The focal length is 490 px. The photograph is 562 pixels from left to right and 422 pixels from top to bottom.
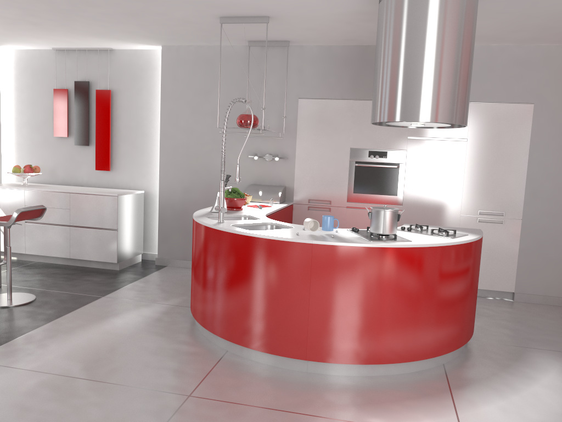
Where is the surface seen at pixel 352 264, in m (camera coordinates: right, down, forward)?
(0.44, 0.33, 3.04)

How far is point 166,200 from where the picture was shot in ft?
19.2

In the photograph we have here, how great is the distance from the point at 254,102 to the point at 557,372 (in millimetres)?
3849

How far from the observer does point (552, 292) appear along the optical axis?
501 centimetres

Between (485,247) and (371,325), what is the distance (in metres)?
2.58

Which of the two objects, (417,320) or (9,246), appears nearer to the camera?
(417,320)

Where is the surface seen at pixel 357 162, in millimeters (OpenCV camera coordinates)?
(829, -530, 5308)

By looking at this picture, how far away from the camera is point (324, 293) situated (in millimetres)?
3072

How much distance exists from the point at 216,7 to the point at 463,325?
317 cm

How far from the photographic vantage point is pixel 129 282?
16.8ft

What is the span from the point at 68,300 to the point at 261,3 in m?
3.09

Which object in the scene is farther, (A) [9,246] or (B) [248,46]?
(B) [248,46]

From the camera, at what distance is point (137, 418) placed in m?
2.55

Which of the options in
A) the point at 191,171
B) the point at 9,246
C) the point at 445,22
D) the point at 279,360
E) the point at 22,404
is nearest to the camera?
the point at 22,404

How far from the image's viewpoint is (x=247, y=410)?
2679 millimetres

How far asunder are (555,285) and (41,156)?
6.29 meters

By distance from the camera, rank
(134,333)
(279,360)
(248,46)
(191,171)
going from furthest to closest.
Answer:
1. (191,171)
2. (248,46)
3. (134,333)
4. (279,360)

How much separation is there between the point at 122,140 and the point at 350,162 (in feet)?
9.45

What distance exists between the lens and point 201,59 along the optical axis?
18.3 ft

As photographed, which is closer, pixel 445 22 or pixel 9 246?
pixel 445 22

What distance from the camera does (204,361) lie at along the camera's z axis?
327cm

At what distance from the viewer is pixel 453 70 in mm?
3047

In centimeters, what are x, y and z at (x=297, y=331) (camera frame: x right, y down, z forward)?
(11, 77, 313)
